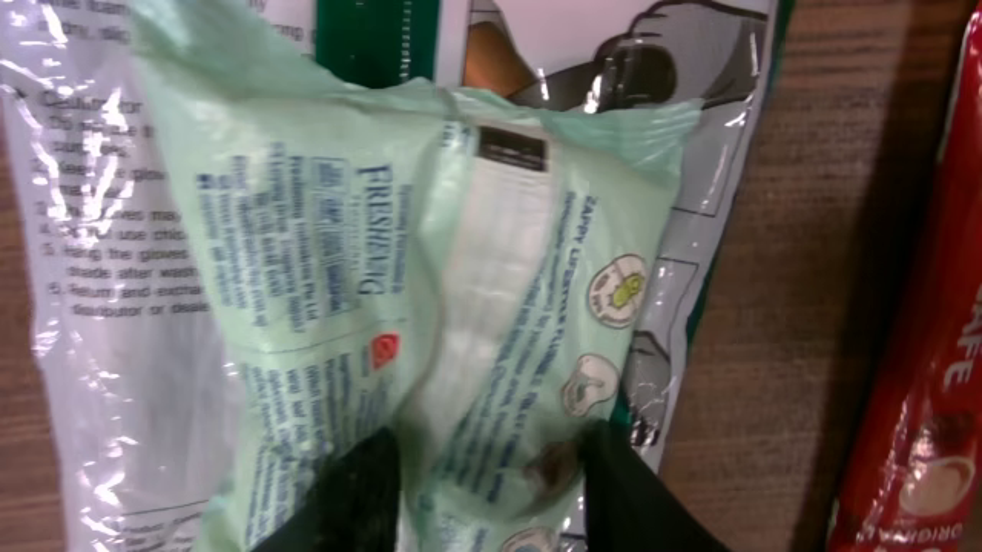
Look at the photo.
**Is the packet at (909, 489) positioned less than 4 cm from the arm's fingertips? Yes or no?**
No

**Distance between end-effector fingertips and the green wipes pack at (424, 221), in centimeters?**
Approximately 4.7 cm.

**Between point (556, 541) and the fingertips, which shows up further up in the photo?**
The fingertips.

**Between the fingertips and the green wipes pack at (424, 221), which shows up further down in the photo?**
The fingertips.

